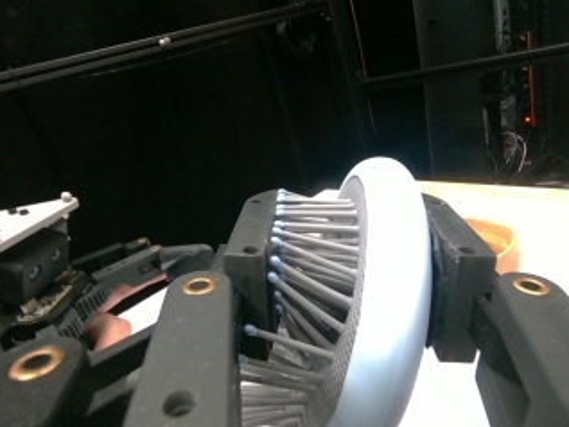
Question: Find the distance between the spot at pixel (101, 42) and the camera. Tell me briefly.
Answer: Somewhere near 1030 mm.

Question: Find the distance between the spot at pixel (259, 94) and the camera. Tell me briefly.
Answer: Somewhere near 1356 mm.

Question: Find the distance between the spot at pixel (20, 29) and the camera. Tell me briefly.
Answer: Somewhere near 936 mm.

Question: Find the distance between the spot at pixel (323, 381) and the camera. Tell me briefly.
Answer: Somewhere near 80 mm.

